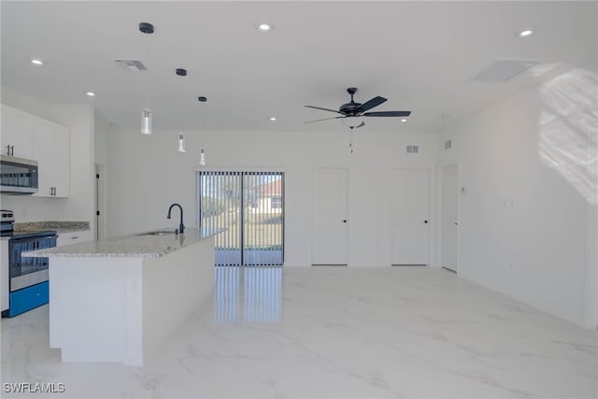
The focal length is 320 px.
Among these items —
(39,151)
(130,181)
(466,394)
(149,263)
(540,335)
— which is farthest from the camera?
(130,181)

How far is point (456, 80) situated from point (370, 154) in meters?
2.90

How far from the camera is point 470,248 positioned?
557 cm

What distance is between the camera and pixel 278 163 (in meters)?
6.71

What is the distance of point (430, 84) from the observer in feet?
13.4

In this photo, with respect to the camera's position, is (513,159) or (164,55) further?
(513,159)

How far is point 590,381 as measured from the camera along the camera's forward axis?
8.05 ft

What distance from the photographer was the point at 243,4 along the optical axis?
244cm

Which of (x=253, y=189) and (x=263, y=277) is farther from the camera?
(x=253, y=189)

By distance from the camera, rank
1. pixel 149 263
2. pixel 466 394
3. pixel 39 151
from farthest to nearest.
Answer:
1. pixel 39 151
2. pixel 149 263
3. pixel 466 394

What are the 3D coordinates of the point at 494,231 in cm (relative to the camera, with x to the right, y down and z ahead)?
(303, 49, 494)

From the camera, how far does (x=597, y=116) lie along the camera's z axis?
11.2 ft

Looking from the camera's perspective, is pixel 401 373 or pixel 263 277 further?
pixel 263 277

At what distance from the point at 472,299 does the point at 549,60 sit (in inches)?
122

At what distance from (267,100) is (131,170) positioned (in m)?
3.68

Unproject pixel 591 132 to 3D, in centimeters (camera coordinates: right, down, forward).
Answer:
(318, -73, 347)

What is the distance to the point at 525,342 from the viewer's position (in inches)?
123

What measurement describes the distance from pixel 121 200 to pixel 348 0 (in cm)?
606

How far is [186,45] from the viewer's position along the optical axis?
3072 millimetres

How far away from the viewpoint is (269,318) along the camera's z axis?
3709mm

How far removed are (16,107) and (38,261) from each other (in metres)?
2.20

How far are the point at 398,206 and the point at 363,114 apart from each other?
132 inches

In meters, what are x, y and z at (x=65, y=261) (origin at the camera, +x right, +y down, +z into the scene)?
(-1.93, 0.51, 2.64)
